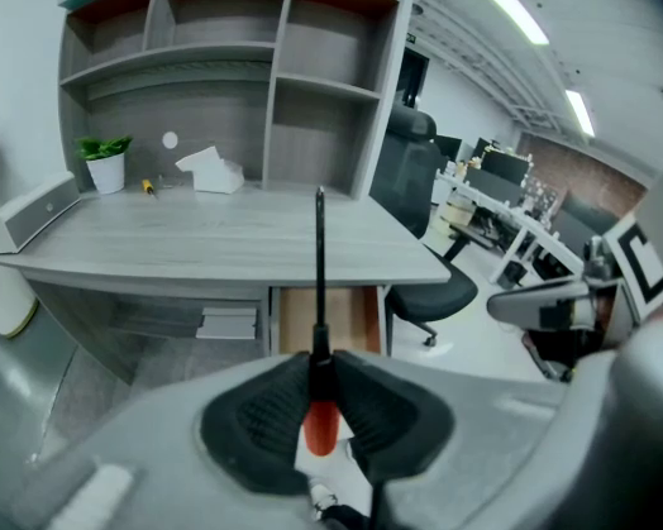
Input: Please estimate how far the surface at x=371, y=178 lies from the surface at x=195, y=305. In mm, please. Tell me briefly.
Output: Just about 767 millimeters.
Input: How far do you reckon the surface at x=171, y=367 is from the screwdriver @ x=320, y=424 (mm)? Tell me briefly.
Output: Straight line: 970 millimeters.
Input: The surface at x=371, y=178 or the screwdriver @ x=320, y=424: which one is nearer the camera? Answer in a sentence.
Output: The screwdriver @ x=320, y=424 is nearer.
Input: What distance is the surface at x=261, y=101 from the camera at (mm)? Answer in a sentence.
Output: Its depth is about 416 millimeters.
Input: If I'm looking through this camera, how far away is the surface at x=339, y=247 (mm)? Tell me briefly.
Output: Estimated at 314 millimeters.
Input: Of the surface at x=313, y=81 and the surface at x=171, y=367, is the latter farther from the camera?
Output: yes
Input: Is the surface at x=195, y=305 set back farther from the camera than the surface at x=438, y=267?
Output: yes
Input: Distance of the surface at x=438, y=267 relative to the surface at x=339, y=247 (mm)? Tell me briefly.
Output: Around 188 millimeters, point to point.
